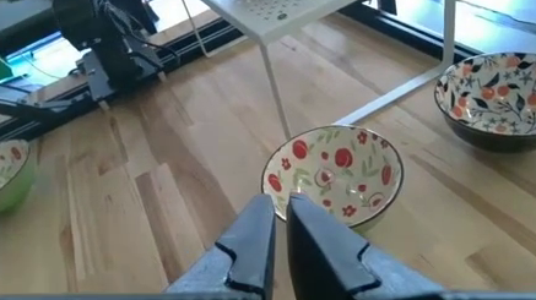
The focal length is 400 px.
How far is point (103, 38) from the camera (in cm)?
62.8
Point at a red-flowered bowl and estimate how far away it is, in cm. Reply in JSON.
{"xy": [337, 164], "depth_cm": 39.5}
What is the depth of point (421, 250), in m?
0.329
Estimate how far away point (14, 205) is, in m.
0.515
